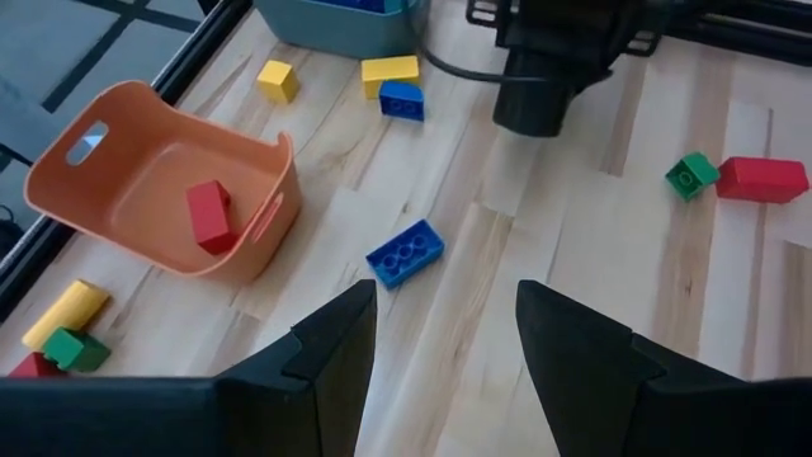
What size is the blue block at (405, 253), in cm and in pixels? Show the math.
Real size ≈ 6.6 cm
Edge pixels: (376, 274), (437, 233)
Apparent size = sqrt((437 - 376)^2 + (274 - 233)^2) = 73 px
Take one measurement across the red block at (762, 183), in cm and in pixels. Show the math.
Real size ≈ 3.9 cm
Edge pixels: (761, 200), (764, 159)
Apparent size = sqrt((764 - 761)^2 + (200 - 159)^2) = 41 px
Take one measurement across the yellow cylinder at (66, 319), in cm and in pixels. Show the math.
Real size ≈ 2.8 cm
Edge pixels: (52, 306), (77, 329)
Apparent size = sqrt((77 - 52)^2 + (329 - 306)^2) = 34 px
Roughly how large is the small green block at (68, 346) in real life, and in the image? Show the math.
Real size ≈ 4.3 cm
Edge pixels: (53, 334), (96, 368)
Apparent size = sqrt((96 - 53)^2 + (368 - 334)^2) = 55 px
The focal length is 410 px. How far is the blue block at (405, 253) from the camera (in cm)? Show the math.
Depth = focal length * real size / apparent size = 410 * 6.6 / 73 = 37.1 cm
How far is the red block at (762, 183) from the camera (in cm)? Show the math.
Depth = focal length * real size / apparent size = 410 * 3.9 / 41 = 39.0 cm
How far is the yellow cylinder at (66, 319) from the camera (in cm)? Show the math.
Depth = focal length * real size / apparent size = 410 * 2.8 / 34 = 33.8 cm
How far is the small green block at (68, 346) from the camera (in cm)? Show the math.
Depth = focal length * real size / apparent size = 410 * 4.3 / 55 = 32.1 cm
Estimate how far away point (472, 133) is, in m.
0.44
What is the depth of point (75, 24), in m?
1.77
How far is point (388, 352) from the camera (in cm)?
35.1
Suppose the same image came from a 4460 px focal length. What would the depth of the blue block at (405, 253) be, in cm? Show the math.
Depth = focal length * real size / apparent size = 4460 * 6.6 / 73 = 403.2 cm
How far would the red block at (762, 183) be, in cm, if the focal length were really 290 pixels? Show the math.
Depth = focal length * real size / apparent size = 290 * 3.9 / 41 = 27.6 cm
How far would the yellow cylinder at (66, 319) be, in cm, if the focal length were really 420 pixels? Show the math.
Depth = focal length * real size / apparent size = 420 * 2.8 / 34 = 34.6 cm
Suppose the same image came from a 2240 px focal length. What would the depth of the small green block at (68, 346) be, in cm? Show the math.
Depth = focal length * real size / apparent size = 2240 * 4.3 / 55 = 175.1 cm
